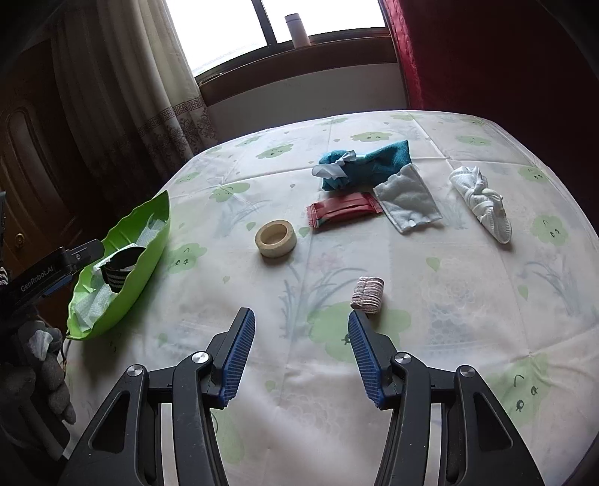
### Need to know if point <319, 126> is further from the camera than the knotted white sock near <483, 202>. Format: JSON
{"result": true}

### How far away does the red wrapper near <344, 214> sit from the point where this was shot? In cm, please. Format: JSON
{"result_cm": 20.6}

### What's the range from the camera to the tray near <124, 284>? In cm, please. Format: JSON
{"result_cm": 17.0}

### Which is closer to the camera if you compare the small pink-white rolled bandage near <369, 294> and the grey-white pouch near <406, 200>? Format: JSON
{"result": "small pink-white rolled bandage"}

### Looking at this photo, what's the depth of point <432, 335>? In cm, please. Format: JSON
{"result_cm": 12.2}

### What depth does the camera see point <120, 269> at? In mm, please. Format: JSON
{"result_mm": 202}

